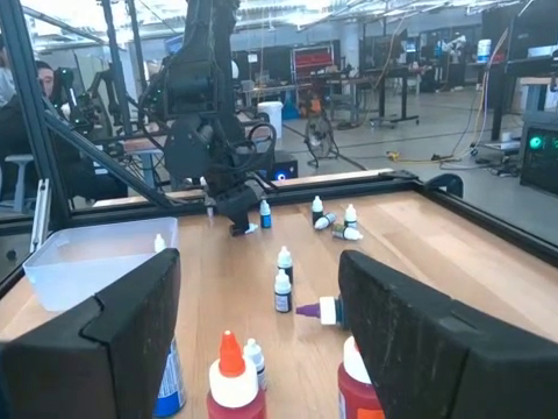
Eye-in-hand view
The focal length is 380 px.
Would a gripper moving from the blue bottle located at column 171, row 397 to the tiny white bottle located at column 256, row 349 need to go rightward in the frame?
yes

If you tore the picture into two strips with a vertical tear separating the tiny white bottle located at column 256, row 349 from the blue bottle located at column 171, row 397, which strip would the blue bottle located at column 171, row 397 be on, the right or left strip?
left

